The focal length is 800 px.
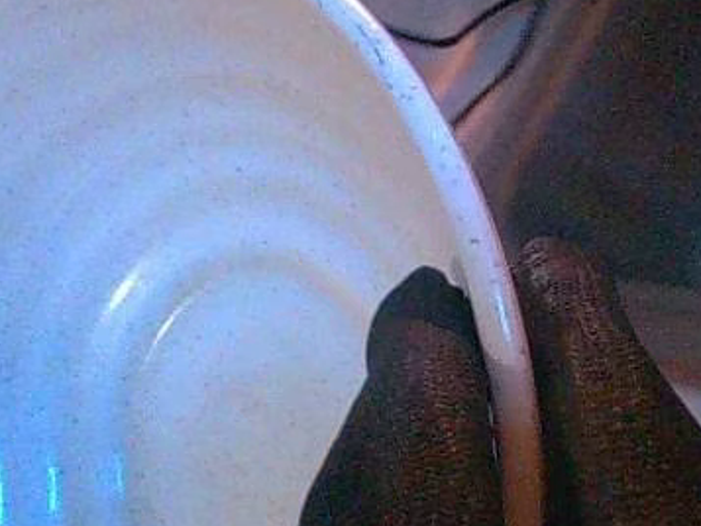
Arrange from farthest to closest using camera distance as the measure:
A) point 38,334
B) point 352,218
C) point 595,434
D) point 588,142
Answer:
point 588,142 > point 38,334 > point 352,218 > point 595,434

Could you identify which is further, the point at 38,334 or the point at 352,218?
the point at 38,334

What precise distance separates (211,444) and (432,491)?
10.2 centimetres

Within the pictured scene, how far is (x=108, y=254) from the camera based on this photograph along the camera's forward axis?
16.6 centimetres

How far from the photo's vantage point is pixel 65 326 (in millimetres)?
175

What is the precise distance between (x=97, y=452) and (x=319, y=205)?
80mm

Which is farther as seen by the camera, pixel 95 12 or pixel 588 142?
pixel 588 142

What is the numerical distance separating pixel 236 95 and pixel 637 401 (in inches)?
3.62

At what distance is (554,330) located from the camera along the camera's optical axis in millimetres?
73

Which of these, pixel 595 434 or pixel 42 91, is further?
pixel 42 91

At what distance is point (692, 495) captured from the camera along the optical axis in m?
0.059

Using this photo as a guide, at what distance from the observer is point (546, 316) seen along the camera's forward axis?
7.5 centimetres

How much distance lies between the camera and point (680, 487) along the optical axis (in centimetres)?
6.0

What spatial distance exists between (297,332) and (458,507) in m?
0.083

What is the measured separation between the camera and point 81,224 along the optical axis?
16.5cm

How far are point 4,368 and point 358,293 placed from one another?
9.0 centimetres

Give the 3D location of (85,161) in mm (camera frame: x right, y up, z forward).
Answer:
(-51, 20, 159)

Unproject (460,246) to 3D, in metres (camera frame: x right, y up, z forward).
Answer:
(0.011, 0.002, 0.075)

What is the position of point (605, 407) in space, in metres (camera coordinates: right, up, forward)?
(0.022, -0.012, 0.065)

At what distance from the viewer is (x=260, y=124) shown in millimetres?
137

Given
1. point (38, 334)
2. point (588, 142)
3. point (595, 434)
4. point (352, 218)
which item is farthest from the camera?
point (588, 142)

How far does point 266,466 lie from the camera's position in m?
0.149

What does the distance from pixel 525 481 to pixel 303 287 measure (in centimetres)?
7.8
